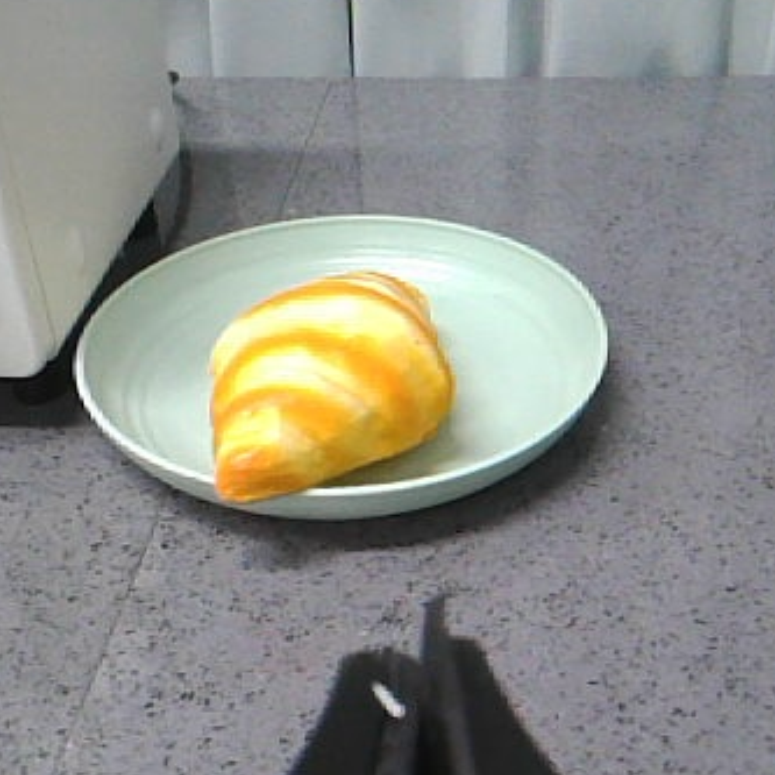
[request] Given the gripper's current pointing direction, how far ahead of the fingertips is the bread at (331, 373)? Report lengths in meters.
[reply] 0.239 m.
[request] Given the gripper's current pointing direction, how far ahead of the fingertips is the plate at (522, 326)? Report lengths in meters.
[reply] 0.344 m.
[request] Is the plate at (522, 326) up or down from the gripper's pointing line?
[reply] To aim directly at the plate at (522, 326), the end effector must shift, in its own frame, down.
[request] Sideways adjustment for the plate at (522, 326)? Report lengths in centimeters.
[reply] Roughly 4.6 cm to the right for the plate at (522, 326).
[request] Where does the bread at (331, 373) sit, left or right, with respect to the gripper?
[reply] The bread at (331, 373)? left.
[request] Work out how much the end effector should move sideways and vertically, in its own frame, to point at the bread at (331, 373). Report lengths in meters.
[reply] The sideways and vertical offset from the gripper's axis to the bread at (331, 373) is 0.024 m to the left and 0.039 m down.
